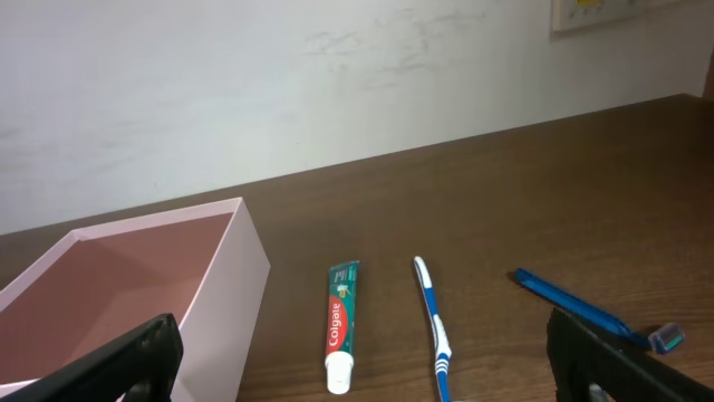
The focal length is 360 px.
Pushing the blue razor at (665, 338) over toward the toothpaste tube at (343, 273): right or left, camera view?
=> left
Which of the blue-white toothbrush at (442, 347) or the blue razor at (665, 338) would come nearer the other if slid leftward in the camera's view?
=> the blue razor
